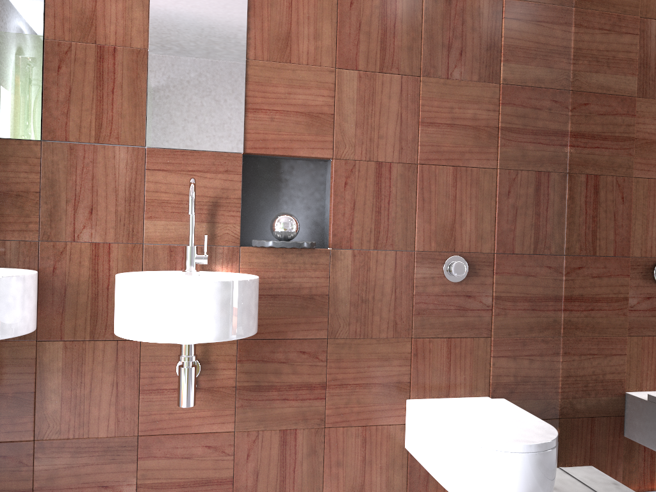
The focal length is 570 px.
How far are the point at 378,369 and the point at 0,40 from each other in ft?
5.39

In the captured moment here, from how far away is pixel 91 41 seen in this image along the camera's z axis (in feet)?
5.98

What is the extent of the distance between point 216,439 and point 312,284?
0.62 m

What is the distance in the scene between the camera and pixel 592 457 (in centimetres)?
202

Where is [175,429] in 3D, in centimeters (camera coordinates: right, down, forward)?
(-51, 61, 190)

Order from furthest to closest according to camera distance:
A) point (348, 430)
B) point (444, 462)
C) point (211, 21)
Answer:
point (348, 430), point (211, 21), point (444, 462)

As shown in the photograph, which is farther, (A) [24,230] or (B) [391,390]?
(B) [391,390]

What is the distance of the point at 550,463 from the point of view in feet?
5.29

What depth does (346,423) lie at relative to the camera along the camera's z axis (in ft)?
6.67

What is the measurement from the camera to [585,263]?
2081mm

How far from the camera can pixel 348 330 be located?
203 centimetres

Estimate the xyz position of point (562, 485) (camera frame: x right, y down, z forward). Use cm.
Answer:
(84, 86, 205)

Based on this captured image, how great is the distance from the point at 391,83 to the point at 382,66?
7 cm

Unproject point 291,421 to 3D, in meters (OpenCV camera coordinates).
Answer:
(-0.13, 0.61, 1.99)

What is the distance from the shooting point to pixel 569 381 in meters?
2.15

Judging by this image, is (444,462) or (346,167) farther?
(346,167)

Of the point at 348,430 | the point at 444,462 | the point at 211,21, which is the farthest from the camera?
the point at 348,430

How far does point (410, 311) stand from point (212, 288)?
834 mm

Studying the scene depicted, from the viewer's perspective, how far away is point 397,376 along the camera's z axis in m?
2.07

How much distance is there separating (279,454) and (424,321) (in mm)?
696

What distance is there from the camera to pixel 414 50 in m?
2.06

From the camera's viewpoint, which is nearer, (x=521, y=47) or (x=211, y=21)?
(x=211, y=21)

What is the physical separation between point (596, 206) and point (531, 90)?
503 mm
